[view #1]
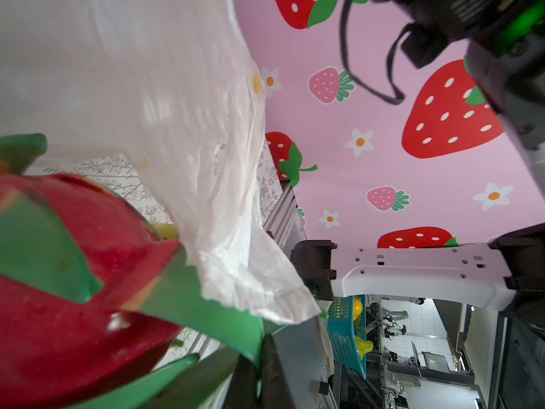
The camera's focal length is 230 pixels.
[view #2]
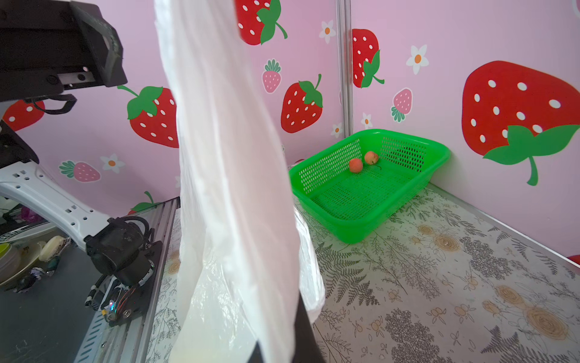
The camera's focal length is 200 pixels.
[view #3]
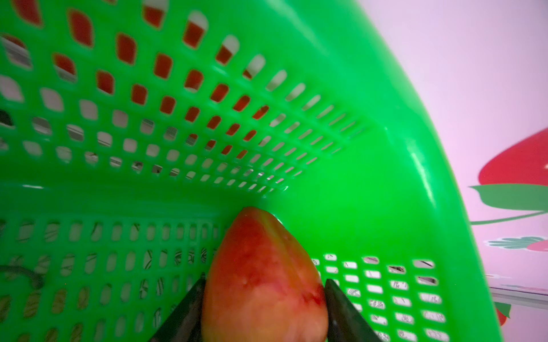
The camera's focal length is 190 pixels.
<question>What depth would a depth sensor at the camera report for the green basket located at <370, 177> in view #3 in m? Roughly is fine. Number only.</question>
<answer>0.09</answer>
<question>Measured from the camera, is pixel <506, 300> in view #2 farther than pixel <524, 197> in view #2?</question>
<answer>no</answer>
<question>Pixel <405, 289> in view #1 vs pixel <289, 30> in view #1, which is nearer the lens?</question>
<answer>pixel <405, 289> in view #1</answer>
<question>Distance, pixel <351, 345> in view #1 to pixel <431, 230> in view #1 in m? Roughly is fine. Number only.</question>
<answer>0.37</answer>
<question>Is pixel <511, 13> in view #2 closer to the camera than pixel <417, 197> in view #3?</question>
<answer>no</answer>
